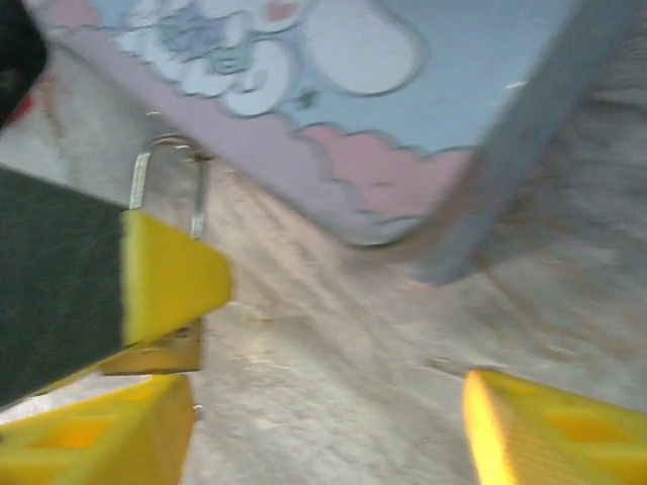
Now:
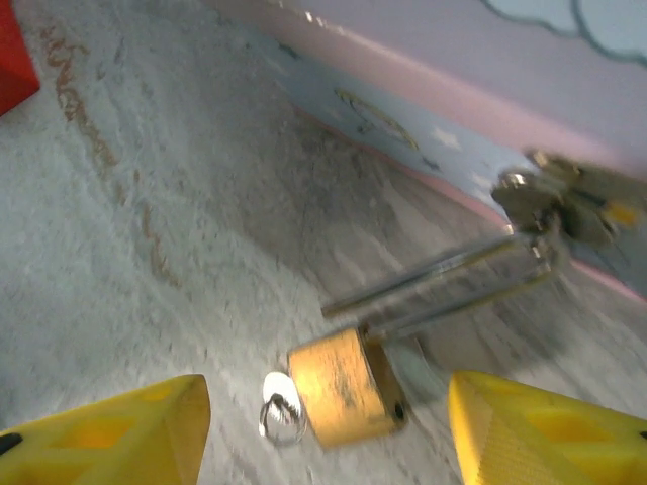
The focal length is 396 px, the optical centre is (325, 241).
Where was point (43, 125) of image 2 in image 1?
[33, 123]
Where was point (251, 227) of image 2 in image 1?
[123, 158]
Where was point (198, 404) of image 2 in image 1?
on the gripper
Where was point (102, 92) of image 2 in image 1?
[63, 100]
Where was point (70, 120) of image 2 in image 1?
[46, 118]
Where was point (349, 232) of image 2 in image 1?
[169, 150]
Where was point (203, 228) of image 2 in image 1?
[101, 163]
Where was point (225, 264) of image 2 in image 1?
[109, 180]
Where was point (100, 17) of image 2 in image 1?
[68, 61]
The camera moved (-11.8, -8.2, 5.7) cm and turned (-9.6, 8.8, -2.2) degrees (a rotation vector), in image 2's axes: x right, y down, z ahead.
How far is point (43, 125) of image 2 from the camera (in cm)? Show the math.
In image 1: (33, 123)
Lens distortion: small
Corrected for the turn = (33, 123) rotated by (9.6, -8.8, 2.2) degrees = (-96, 6)
Parallax in x = -96 - 43 = -139 px
Pixels from centre = -96 - 325 = -421 px
Depth = (focal length * move right - pixels from centre * move ahead) / parallax = (396 * (-11.8) - (-421) * 5.7) / (-139) = (-4672.8 - (-2399.7)) / (-139) = -2273.1 / (-139) = 16.4 cm
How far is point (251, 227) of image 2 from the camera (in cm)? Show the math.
In image 1: (123, 158)
Lens distortion: small
Corrected for the turn = (123, 158) rotated by (9.6, -8.8, 2.2) degrees = (30, 62)
Parallax in x = 30 - 251 = -221 px
Pixels from centre = 30 - 325 = -295 px
Depth = (focal length * move right - pixels from centre * move ahead) / parallax = (396 * (-11.8) - (-295) * 5.7) / (-221) = (-4672.8 - (-1681.5)) / (-221) = -2991.3 / (-221) = 13.5 cm
